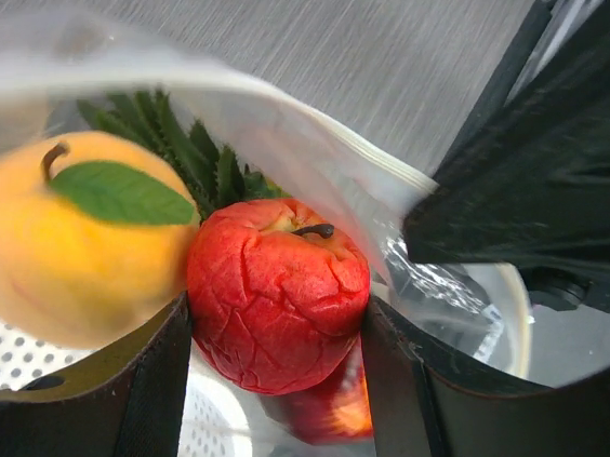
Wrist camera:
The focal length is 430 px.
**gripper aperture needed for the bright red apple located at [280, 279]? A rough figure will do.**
~0.06 metres

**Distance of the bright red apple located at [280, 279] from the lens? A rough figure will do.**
~0.13 metres

